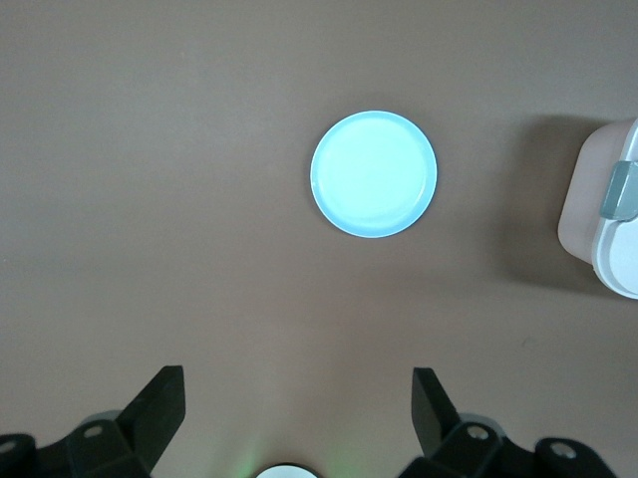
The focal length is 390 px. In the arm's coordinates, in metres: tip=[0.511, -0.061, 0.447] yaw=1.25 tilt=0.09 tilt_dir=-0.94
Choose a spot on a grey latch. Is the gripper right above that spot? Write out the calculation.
Grey latch: at (619, 206)
Spot straight below the gripper: (331, 235)
Offset right in the picture ≈ 0.327 m
Offset up in the picture ≈ 0.053 m
Picture right, in the arm's axes = (cos(yaw), sin(yaw)) = (cos(1.25), sin(1.25)) = (0.315, 0.949)
Picture up, in the arm's axes = (-sin(yaw), cos(yaw)) = (-0.949, 0.315)
Move = offset right × picture right + offset up × picture up = 0.327 × (0.315, 0.949) + 0.053 × (-0.949, 0.315) = (0.053, 0.327) m
Goal = tip + move = (0.511, -0.061) + (0.053, 0.327) = (0.564, 0.266) m
Distance to move = √(0.053² + 0.327²) = 0.331 m
Lined up (within 0.02 m)? 0.331 ≥ 0.02, so no
